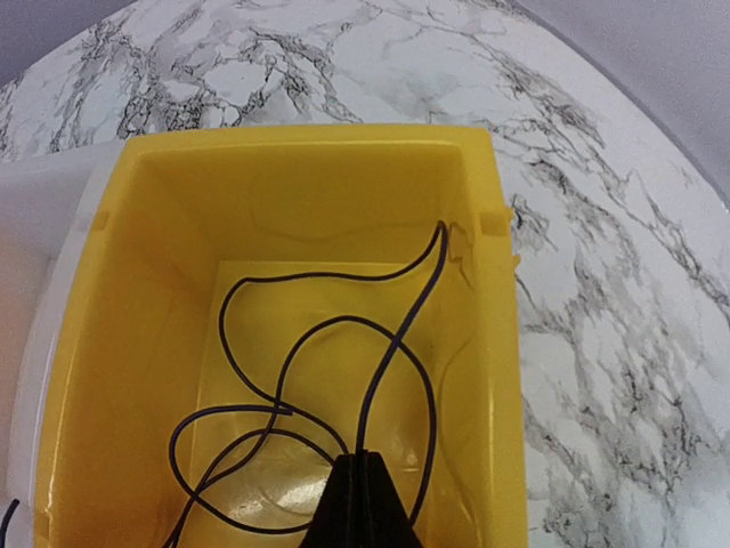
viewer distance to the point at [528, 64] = 23.3 centimeters
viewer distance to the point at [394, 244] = 15.5 centimeters
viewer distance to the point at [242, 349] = 16.0 centimeters
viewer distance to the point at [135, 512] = 10.1 centimeters
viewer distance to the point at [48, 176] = 11.9 centimeters
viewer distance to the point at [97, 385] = 9.1 centimeters
